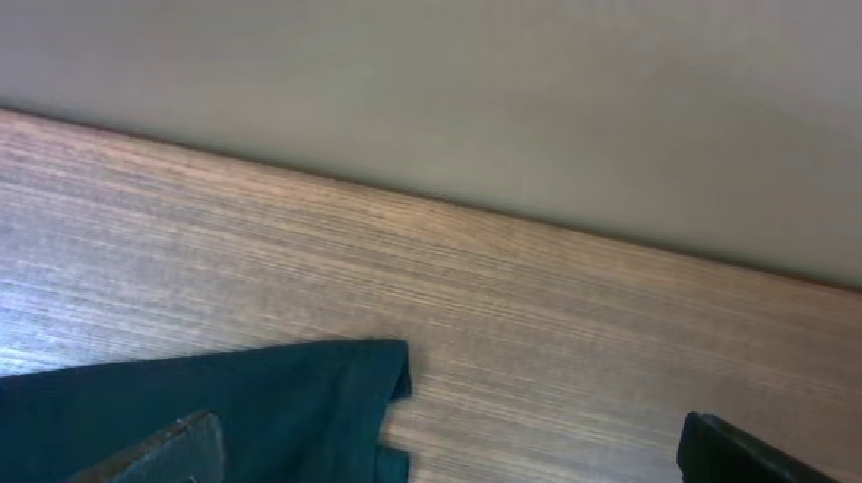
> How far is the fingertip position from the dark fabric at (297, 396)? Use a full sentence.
The dark fabric sits 4.5 inches from the gripper's fingertips.
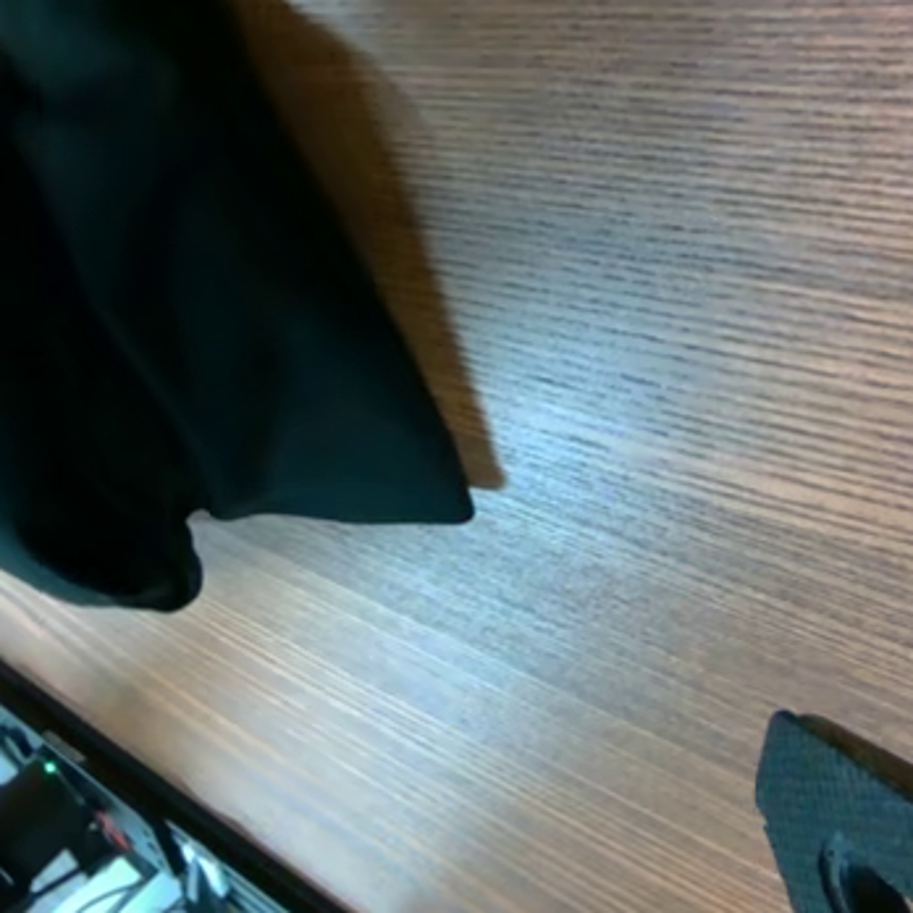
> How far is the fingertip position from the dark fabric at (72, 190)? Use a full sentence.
The dark fabric sits 5.8 inches from the gripper's fingertips.
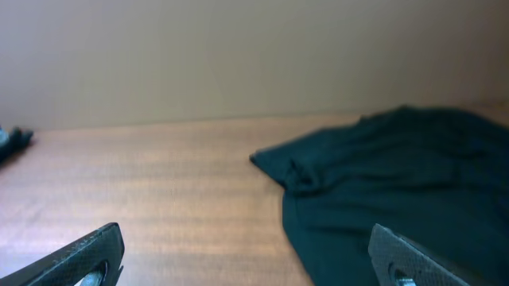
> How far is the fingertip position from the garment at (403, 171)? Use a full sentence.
The garment at (403, 171) sits 14.5 inches from the gripper's fingertips.
